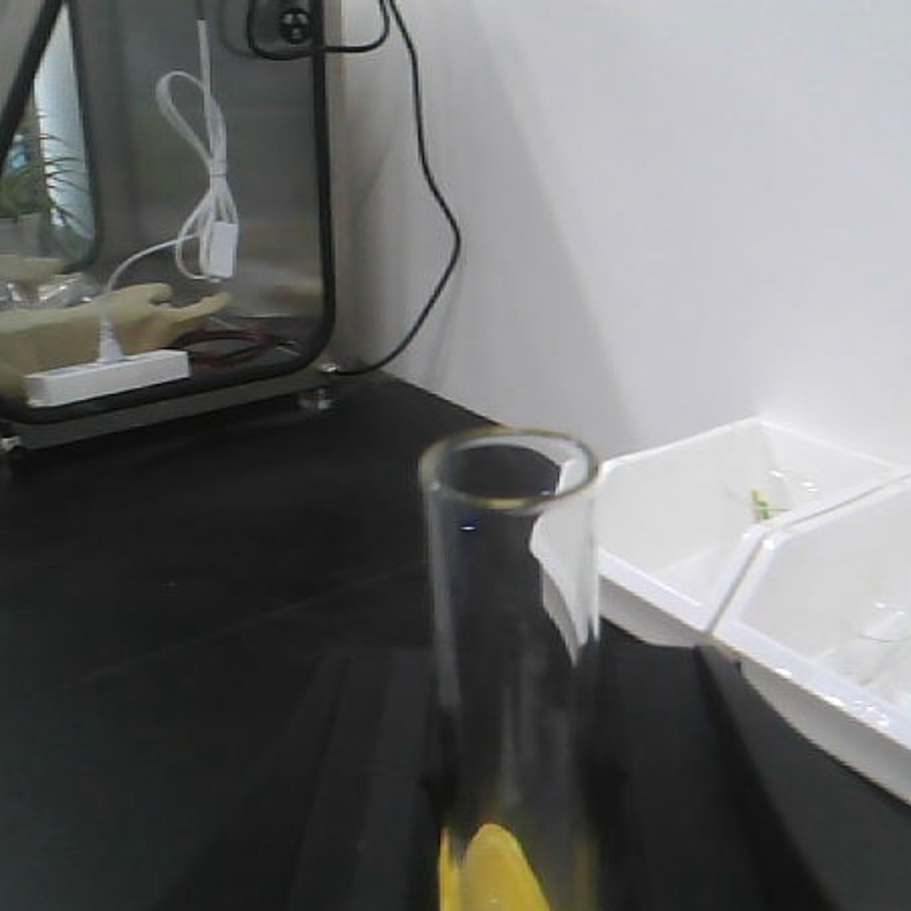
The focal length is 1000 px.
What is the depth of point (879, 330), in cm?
76.4
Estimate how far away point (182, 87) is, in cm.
101.8
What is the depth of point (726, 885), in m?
0.083
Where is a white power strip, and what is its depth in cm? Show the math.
Pixel: (79, 382)
Opposite edges: (28, 392), (186, 361)
Apparent size = sqrt((186 - 28)**2 + (392 - 361)**2) = 161 px
Real size ~ 16.9 cm
Distance from the camera = focal length * real size / apparent size = 1000 * 16.9 / 161 = 105.0 cm
